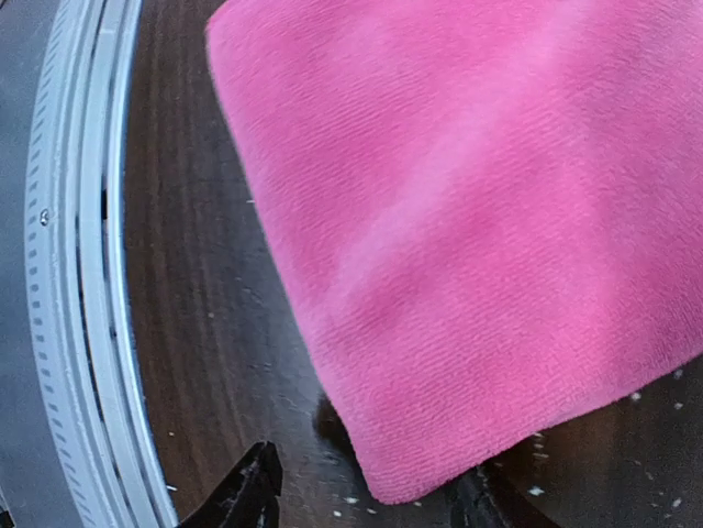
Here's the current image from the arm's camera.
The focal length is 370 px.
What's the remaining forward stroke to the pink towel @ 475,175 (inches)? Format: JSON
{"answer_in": 0.7}
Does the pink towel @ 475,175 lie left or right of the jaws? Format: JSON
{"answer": "right"}
